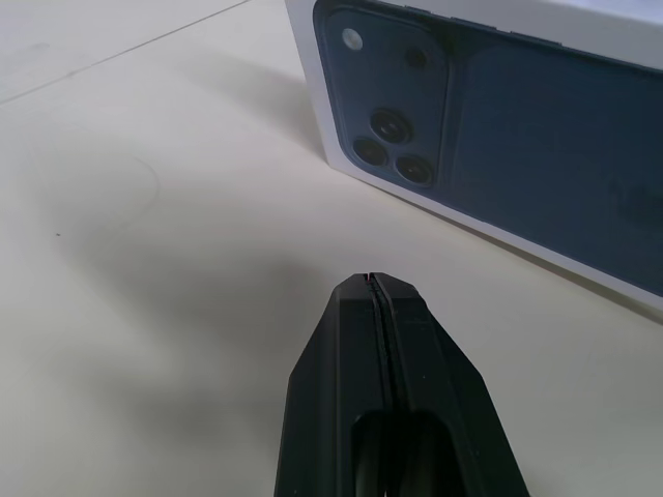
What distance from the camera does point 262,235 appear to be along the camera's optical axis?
14.5cm

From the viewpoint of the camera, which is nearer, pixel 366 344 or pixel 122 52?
pixel 366 344

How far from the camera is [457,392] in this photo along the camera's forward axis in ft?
0.200

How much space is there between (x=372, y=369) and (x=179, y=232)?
4.26 inches

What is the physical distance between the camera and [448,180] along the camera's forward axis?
130 mm

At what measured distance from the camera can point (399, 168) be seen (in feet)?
0.460

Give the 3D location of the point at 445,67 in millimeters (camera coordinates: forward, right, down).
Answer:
(99, 28, -45)

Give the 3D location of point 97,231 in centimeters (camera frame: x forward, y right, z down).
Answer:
(15.0, -8.7, -0.7)

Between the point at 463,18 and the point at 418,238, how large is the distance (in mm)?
72

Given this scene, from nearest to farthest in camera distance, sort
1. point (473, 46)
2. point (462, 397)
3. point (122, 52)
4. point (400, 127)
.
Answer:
point (462, 397) → point (473, 46) → point (400, 127) → point (122, 52)

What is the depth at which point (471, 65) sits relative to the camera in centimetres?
9.4

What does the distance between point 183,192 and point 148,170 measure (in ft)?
0.069

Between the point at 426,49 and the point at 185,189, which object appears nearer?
the point at 426,49

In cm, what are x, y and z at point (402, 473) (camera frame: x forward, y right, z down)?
(6.2, 1.1, 3.4)

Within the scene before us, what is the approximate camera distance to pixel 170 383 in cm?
11.2

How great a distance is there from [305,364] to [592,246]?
0.093m

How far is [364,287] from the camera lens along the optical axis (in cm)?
8.3

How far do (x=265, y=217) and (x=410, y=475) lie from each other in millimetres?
106

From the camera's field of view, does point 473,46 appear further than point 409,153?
No

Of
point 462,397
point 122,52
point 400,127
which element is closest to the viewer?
point 462,397

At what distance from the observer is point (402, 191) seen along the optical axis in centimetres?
14.9

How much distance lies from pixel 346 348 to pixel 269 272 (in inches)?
2.97

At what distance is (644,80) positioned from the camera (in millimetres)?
76
